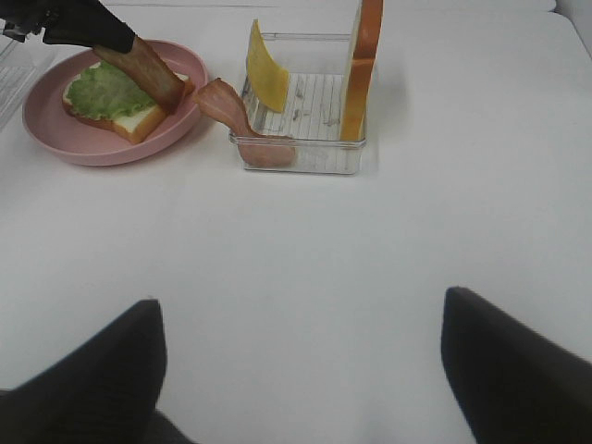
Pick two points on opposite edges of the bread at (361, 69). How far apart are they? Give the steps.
Actual size ≈ 2.3 cm
Opposite edges: (346, 67), (371, 71)
Size in the image = sqrt((371 - 346)^2 + (71 - 67)^2) = 25 px
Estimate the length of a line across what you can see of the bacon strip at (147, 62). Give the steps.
Actual size ≈ 3.6 cm
Opposite edges: (134, 79), (156, 53)
Size in the image = sqrt((156 - 134)^2 + (79 - 53)^2) = 34 px
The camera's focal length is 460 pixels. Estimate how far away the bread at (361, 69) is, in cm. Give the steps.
Depth = focal length * actual size / size in the image = 460 * 2.3 / 25 = 42.3 cm
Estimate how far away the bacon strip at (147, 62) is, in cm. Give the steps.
Depth = focal length * actual size / size in the image = 460 * 3.6 / 34 = 48.7 cm
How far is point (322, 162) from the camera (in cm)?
46.0
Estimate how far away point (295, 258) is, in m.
0.408
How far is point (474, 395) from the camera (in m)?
0.103
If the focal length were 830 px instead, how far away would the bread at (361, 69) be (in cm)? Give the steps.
Depth = focal length * actual size / size in the image = 830 * 2.3 / 25 = 76.4 cm
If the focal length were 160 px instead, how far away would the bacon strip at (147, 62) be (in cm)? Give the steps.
Depth = focal length * actual size / size in the image = 160 * 3.6 / 34 = 16.9 cm
